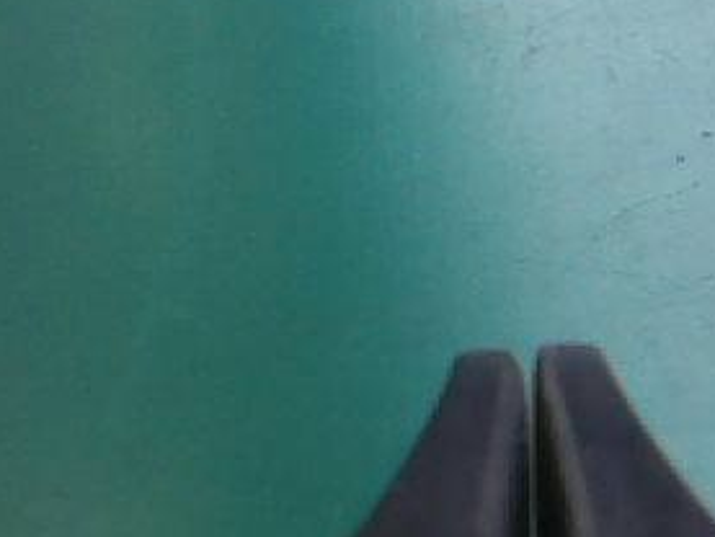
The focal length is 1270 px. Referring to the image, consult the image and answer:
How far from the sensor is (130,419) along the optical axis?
36.6 centimetres

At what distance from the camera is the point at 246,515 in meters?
0.336

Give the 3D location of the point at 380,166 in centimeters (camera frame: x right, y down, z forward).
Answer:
(0.7, -3.3, 41.6)

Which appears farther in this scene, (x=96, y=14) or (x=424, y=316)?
(x=96, y=14)

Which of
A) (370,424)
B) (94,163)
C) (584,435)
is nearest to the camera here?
(584,435)

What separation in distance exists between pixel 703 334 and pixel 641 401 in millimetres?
27

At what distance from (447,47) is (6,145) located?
0.519 ft

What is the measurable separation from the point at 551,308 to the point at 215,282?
103 mm

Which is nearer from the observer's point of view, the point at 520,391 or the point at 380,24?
the point at 520,391

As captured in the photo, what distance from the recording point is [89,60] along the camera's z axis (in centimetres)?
49.4

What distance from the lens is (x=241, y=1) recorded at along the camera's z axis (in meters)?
0.502

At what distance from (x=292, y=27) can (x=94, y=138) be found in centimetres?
8.4

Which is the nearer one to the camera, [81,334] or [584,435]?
[584,435]

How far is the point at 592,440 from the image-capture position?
9.7 centimetres

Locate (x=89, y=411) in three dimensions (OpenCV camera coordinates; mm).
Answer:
(-73, 38, 372)

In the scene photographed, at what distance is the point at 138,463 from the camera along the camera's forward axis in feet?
1.165

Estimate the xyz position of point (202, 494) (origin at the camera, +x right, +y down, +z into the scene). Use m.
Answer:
(-0.038, 0.057, 0.343)

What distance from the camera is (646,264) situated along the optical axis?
0.361m

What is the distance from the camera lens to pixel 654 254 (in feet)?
1.191

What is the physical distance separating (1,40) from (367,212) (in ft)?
0.643

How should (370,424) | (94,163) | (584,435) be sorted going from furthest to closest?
(94,163)
(370,424)
(584,435)

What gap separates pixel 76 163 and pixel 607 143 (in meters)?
0.182

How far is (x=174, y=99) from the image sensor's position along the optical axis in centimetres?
46.6
